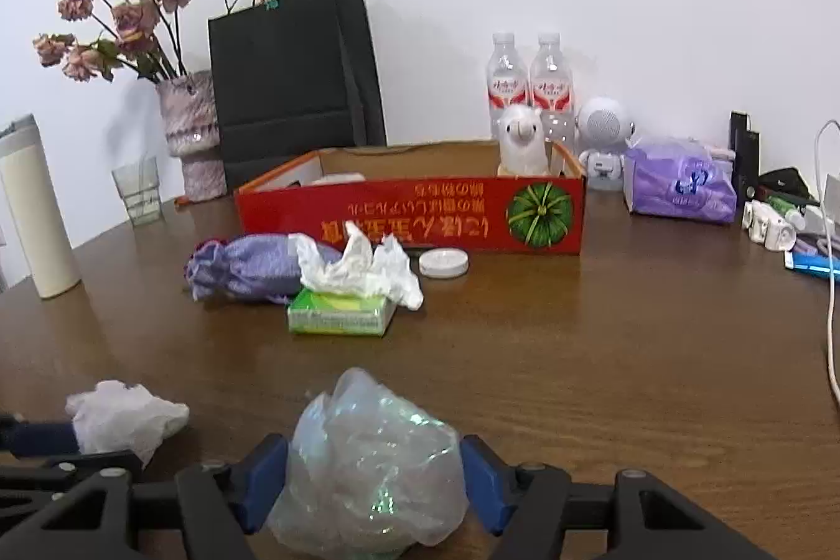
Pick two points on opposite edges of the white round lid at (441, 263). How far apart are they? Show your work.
Actual size ≈ 3.9 cm
Opposite edges: (419, 263), (468, 263)
Apparent size = 468 - 419 = 49 px
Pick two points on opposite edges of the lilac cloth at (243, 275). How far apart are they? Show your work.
Actual size ≈ 5.0 cm
Opposite edges: (243, 236), (243, 300)
Apparent size = 300 - 236 = 64 px
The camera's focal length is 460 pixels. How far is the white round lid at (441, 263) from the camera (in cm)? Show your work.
Depth = focal length × actual size / apparent size = 460 × 3.9 / 49 = 36.6 cm
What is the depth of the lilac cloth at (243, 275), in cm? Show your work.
Depth = focal length × actual size / apparent size = 460 × 5.0 / 64 = 35.9 cm
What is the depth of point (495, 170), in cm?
53.9
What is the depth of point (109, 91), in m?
0.838
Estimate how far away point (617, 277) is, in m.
0.327
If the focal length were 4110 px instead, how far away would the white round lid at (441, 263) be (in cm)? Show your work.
Depth = focal length × actual size / apparent size = 4110 × 3.9 / 49 = 327.1 cm
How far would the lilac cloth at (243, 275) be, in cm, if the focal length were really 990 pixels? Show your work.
Depth = focal length × actual size / apparent size = 990 × 5.0 / 64 = 77.3 cm
